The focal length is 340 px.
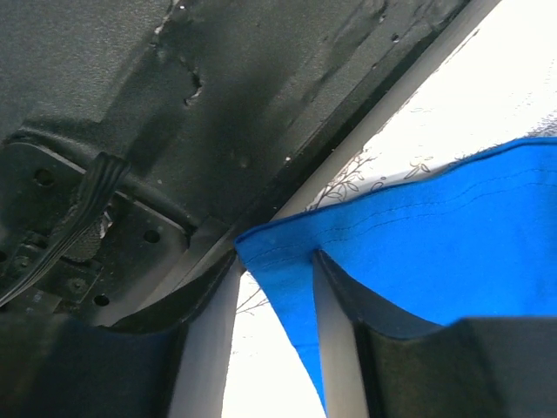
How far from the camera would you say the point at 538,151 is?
0.436ft

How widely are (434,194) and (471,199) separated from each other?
18 mm

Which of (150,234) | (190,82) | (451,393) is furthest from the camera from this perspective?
(150,234)

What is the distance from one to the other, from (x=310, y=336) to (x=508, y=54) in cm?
14.7

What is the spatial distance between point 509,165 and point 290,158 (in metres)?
0.089

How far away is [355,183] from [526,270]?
0.352ft

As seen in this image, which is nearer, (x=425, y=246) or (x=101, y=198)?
(x=101, y=198)

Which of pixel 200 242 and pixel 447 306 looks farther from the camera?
pixel 447 306

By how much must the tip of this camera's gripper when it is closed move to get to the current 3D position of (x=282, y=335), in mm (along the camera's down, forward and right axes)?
(44, 26, 3)

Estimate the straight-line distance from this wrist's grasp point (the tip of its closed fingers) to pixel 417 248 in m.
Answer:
0.064

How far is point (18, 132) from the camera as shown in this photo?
0.109 metres

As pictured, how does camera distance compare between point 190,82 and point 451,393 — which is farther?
point 190,82

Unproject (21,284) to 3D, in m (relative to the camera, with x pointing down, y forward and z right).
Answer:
(0.029, 0.136, -0.104)

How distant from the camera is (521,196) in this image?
0.473ft

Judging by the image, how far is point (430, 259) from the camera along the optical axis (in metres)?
0.158

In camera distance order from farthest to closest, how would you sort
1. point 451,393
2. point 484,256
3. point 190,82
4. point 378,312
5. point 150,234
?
1. point 484,256
2. point 150,234
3. point 190,82
4. point 378,312
5. point 451,393

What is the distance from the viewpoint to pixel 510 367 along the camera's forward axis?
1.22 inches

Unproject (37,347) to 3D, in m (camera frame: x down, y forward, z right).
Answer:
(0.013, 0.032, -0.023)

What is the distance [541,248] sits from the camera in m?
0.161

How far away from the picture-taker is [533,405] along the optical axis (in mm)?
29

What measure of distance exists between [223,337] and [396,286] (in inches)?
3.78

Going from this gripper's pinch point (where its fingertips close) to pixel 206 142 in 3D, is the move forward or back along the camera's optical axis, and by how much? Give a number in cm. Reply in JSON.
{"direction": "back", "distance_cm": 3.0}

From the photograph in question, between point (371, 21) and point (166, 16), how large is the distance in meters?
0.062

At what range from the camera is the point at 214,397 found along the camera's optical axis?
9.1cm

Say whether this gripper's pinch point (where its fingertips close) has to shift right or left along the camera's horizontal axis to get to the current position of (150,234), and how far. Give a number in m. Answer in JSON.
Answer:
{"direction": "left", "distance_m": 0.049}

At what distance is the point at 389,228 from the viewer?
0.478 ft

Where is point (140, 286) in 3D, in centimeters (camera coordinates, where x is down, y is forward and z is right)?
(3.1, 14.5, -5.9)
